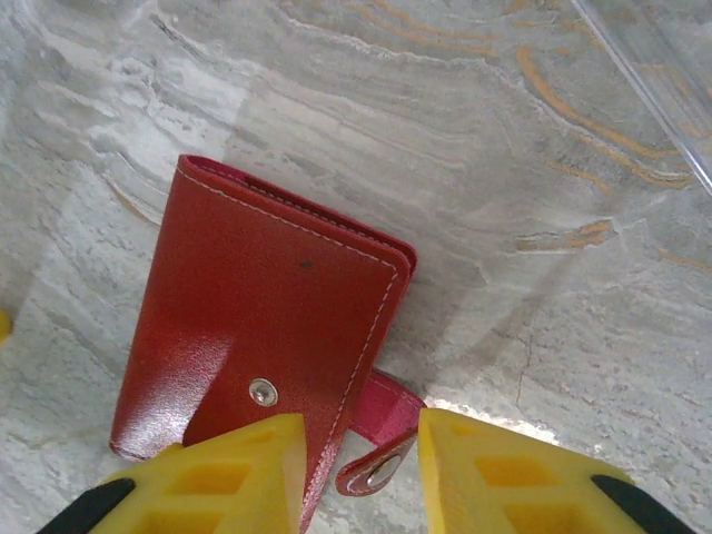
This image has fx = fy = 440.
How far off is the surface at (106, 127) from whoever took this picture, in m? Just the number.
0.145

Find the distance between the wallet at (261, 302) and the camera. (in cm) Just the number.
11.7

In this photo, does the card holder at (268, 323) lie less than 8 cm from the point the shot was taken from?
No.

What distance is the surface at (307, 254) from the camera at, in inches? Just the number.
4.4

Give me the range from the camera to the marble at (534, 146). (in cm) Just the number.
11.3

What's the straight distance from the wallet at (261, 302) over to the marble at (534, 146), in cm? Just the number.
8.3

